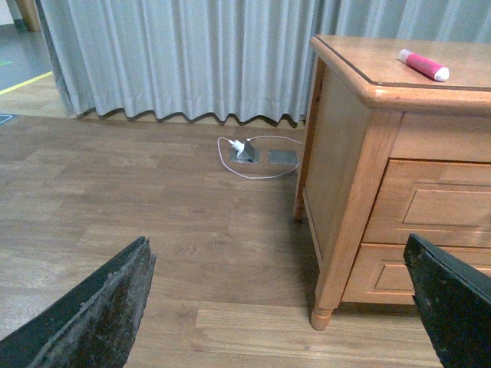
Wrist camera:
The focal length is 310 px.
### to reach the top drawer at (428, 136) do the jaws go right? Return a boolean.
true

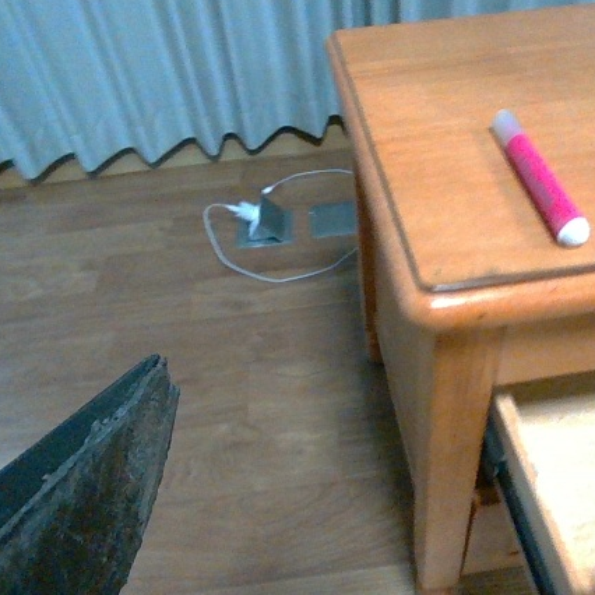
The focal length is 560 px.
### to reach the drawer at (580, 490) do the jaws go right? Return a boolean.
true

